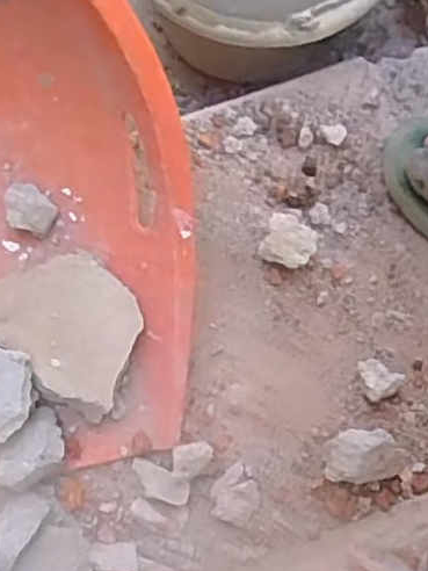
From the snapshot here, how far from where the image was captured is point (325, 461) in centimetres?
55.1

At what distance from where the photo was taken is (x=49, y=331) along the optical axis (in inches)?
21.05

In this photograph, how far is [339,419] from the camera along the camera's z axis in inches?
22.78

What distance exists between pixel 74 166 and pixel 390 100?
11.22 inches

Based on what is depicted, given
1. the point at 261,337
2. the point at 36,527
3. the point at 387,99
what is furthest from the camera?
the point at 387,99

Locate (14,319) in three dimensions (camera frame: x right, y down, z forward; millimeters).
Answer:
(-147, 26, 535)

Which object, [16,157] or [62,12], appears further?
[16,157]

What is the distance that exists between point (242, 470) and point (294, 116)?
0.983ft

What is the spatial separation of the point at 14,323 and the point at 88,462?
12.0 cm

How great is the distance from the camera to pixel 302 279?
1.992 feet

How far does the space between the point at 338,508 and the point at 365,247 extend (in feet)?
0.703

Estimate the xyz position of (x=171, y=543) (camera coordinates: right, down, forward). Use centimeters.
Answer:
(-3.2, 19.6, 53.9)

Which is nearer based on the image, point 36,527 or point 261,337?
point 36,527

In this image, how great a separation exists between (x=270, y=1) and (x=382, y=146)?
0.646 feet

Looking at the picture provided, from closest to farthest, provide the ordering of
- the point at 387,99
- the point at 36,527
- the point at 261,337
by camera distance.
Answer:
the point at 36,527, the point at 261,337, the point at 387,99

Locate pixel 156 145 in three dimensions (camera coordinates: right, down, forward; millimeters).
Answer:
(-42, -98, 530)

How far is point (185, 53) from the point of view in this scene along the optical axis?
762 millimetres

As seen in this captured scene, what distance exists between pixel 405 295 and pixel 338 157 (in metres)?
0.129

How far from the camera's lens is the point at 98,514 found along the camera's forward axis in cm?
54.3

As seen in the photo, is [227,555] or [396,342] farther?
[396,342]

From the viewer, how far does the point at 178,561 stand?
0.535 m

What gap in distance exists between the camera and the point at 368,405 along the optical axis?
58.0cm

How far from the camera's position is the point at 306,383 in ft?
1.926
